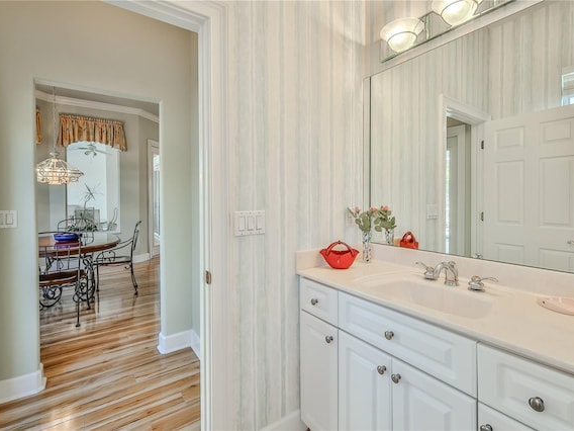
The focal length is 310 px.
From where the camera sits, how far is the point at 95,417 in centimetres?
184

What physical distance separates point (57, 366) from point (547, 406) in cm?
295

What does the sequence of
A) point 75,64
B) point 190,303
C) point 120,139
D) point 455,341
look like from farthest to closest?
point 120,139 > point 190,303 > point 75,64 > point 455,341

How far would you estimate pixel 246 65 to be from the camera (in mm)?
1472

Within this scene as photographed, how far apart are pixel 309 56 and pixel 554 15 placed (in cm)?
108

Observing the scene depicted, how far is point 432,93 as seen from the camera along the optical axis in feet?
5.58

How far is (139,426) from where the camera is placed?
176 centimetres

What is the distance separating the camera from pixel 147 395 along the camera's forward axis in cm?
204

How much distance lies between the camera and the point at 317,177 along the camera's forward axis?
5.70 feet

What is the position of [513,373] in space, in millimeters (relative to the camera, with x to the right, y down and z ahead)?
(628, 437, 829)

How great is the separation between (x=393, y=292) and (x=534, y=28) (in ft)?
4.31

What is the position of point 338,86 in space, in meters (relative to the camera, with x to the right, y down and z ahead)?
(0.31, -0.77, 1.83)

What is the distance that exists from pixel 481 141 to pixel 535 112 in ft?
0.78

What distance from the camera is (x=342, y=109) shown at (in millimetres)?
1853

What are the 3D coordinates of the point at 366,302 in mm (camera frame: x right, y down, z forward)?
(329, 356, 1260)

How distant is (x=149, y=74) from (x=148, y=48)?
212 millimetres

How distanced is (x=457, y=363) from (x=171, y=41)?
2.94 metres

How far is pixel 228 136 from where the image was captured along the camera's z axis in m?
1.41

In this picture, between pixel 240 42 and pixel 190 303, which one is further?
pixel 190 303

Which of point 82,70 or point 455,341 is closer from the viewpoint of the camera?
point 455,341

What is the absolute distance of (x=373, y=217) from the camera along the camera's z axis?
1873mm

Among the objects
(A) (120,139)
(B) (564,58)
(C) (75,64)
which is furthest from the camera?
(A) (120,139)

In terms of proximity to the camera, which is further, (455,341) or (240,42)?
(240,42)
